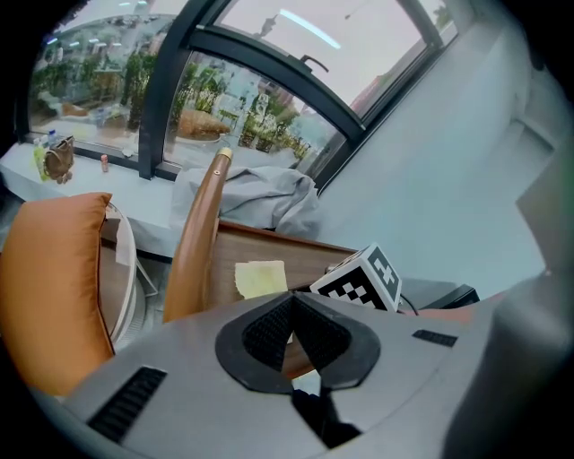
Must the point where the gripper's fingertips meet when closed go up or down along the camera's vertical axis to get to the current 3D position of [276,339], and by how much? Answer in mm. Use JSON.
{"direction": "down", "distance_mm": 27}

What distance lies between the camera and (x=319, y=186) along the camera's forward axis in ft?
2.485

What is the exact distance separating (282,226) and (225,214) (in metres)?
0.253

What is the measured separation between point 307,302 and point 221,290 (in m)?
0.172

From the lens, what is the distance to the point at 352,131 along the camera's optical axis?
552mm

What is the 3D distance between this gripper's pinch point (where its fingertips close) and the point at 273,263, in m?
0.124

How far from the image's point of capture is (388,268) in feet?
0.431

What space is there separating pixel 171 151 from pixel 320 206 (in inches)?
37.84

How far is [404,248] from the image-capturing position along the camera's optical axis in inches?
19.43

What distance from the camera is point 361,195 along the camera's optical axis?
54.7cm

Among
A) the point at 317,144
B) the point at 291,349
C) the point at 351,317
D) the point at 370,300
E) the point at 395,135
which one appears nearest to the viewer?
the point at 351,317

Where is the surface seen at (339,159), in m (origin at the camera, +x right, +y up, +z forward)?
(0.274, 0.371, 0.664)

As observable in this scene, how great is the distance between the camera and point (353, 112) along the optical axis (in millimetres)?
485

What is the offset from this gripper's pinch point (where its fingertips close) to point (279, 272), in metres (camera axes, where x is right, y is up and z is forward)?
(-0.024, -0.026, 0.117)

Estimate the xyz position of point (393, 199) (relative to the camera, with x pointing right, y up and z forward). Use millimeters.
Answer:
(492, 132, 541)

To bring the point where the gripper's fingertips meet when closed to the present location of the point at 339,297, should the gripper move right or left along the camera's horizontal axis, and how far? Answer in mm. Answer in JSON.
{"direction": "right", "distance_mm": 41}

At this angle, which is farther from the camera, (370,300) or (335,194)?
(335,194)

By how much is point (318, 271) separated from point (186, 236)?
0.321m

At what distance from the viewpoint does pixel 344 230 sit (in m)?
0.711

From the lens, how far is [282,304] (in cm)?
9.1

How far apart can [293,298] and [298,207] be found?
0.463 m

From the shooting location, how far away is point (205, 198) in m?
0.131

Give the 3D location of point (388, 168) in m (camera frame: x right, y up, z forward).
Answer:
(0.412, 0.246, 0.459)

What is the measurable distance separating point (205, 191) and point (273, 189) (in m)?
0.473

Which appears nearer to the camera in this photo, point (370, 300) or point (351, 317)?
point (351, 317)

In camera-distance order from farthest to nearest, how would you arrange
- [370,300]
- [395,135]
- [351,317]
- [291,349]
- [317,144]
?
[317,144] → [395,135] → [291,349] → [370,300] → [351,317]

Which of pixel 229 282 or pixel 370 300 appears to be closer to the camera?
pixel 370 300
